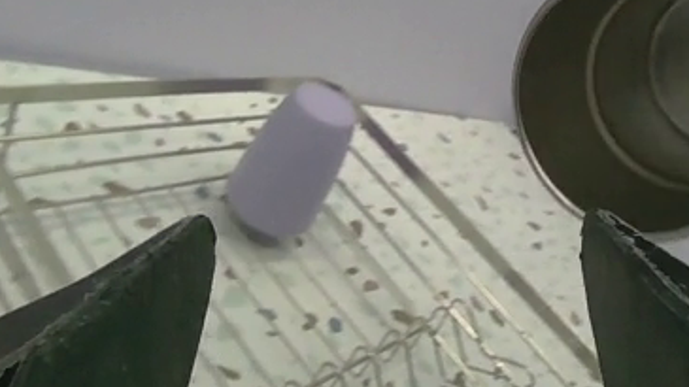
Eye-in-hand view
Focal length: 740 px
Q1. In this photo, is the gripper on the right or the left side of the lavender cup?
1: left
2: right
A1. 2

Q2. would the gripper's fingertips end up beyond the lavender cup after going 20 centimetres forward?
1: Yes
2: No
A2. 2

